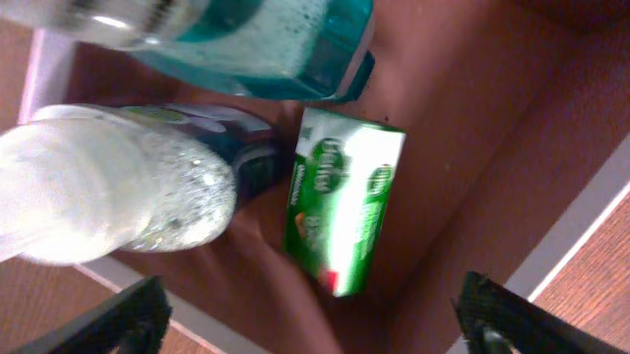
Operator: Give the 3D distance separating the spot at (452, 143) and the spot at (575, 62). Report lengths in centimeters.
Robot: 6.5 cm
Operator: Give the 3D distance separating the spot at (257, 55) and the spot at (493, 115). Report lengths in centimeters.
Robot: 15.8 cm
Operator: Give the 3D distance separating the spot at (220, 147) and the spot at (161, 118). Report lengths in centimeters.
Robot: 2.3 cm
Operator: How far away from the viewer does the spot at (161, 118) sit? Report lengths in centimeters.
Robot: 11.4 cm
